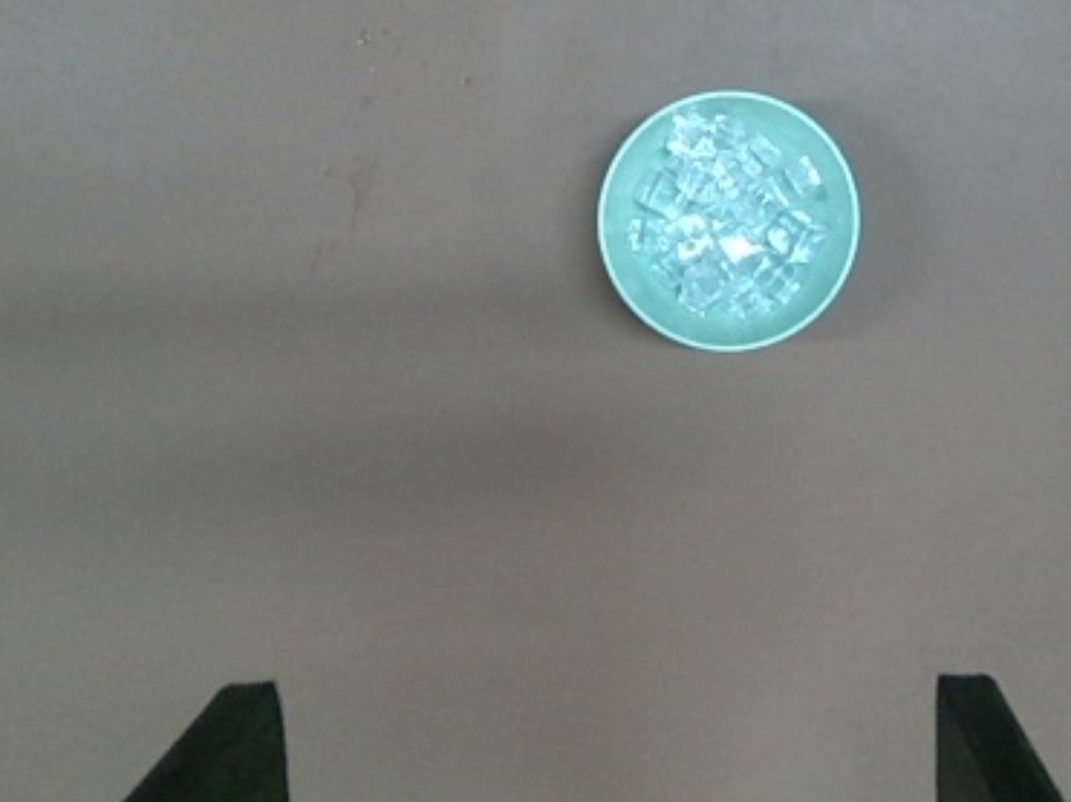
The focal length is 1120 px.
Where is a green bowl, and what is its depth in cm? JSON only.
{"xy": [766, 116], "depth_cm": 58.4}
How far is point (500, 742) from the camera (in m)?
0.679
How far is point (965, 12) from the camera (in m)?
0.609
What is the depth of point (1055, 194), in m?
0.624
